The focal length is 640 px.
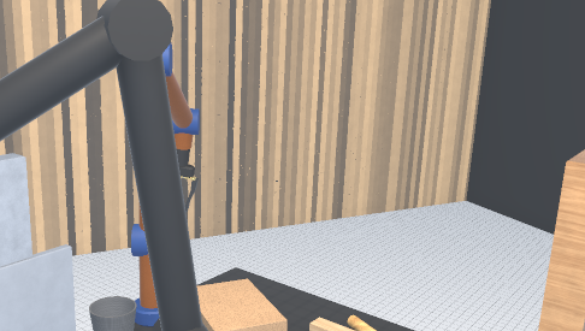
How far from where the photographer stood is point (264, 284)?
157.6cm

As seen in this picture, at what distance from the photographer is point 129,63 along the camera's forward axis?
829mm

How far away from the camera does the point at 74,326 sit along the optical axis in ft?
7.82

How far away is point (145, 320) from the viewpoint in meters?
1.33

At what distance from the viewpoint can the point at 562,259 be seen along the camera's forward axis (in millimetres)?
2167

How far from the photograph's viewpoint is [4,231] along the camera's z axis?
2.09 m

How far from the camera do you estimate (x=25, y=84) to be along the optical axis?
783 mm
